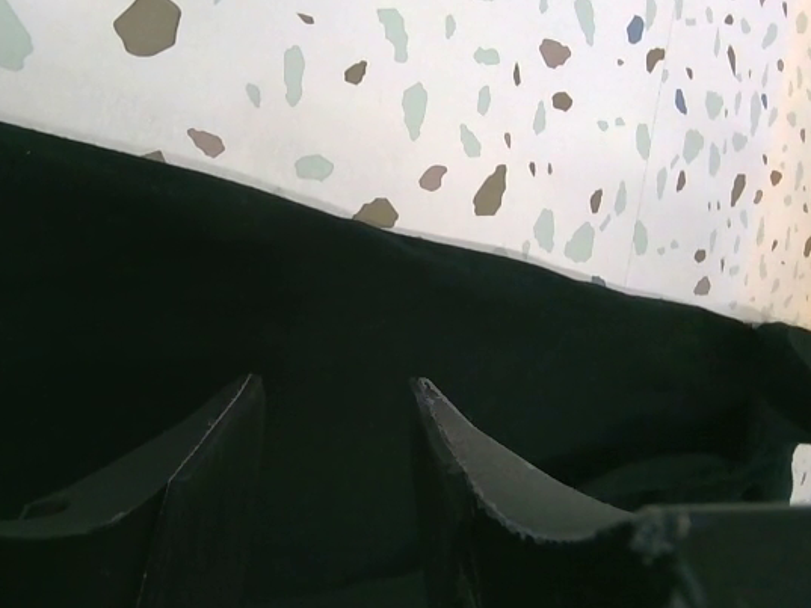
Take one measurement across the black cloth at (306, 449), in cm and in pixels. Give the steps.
Actual size ~ 13.3 cm
Edges: (268, 595), (366, 224)
Size in pixels = sqrt((366 - 268)**2 + (595 - 224)**2) = 384 px
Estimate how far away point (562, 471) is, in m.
0.292
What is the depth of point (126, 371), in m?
0.163
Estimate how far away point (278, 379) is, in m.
0.195
